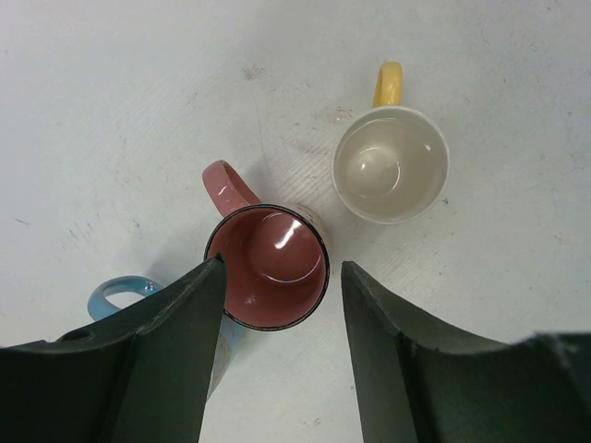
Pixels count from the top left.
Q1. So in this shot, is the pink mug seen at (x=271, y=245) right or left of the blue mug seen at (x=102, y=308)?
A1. right

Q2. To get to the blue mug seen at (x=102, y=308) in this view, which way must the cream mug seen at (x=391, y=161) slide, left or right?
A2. left

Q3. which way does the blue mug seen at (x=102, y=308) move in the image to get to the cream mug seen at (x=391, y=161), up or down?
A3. up

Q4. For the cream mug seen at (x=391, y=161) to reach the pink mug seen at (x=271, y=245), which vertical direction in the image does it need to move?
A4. down

